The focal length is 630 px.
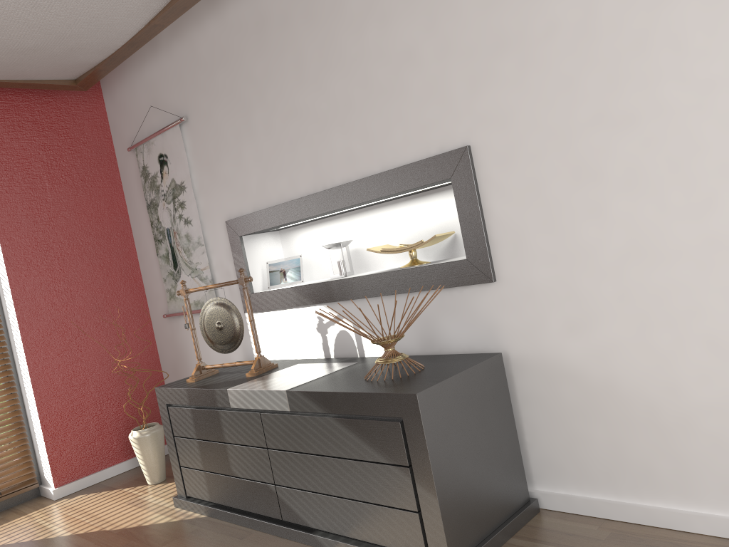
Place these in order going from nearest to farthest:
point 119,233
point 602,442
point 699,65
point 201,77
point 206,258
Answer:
point 699,65 → point 602,442 → point 201,77 → point 206,258 → point 119,233

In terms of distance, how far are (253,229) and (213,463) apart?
1.16m

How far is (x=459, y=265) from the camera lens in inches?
95.1

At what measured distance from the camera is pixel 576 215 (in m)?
2.09

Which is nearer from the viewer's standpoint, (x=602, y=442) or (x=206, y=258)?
(x=602, y=442)

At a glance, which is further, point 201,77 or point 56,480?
point 56,480

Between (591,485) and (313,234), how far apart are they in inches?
72.0

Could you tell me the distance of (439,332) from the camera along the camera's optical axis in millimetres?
2559

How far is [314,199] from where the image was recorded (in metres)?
2.91

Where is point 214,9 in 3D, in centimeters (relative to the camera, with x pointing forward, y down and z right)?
(321, -134, -76)

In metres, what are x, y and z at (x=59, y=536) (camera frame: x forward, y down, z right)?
(3.06, 1.28, -1.48)

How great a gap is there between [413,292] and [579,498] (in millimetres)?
988

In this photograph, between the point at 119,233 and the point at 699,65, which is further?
the point at 119,233

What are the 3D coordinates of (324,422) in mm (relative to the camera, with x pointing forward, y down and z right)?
(2270, 534, -145)

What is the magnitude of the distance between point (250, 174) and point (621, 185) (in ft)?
6.19

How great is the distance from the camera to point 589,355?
84.1 inches

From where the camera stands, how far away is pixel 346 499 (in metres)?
2.26

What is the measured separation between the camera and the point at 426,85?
241cm

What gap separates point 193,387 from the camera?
291cm

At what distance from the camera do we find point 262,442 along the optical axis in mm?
2562

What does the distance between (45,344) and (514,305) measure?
284 centimetres

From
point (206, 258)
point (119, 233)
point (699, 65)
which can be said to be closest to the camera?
point (699, 65)

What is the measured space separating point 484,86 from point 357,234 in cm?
111
